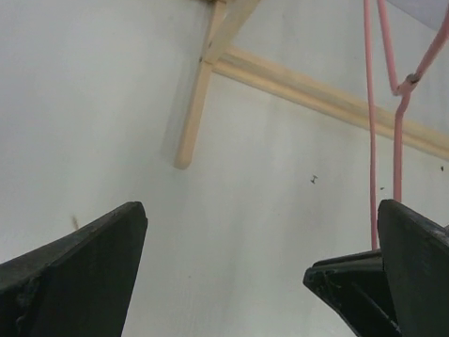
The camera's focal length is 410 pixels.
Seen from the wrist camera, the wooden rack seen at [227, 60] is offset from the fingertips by 4.1 centimeters left.
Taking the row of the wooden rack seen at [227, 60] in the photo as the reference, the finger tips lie below it.
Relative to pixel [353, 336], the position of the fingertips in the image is higher.
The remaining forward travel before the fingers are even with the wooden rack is 31.5 centimeters.
